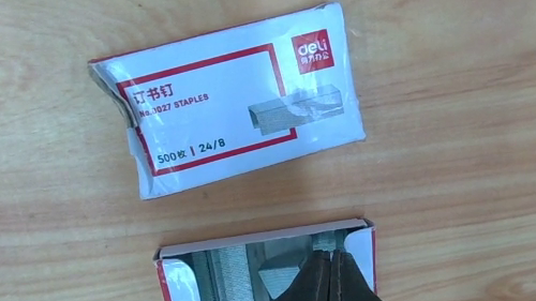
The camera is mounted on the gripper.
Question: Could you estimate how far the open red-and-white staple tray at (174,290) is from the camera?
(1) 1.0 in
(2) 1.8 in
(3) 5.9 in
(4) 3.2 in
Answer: 3

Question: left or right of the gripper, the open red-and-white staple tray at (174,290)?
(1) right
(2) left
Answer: 2

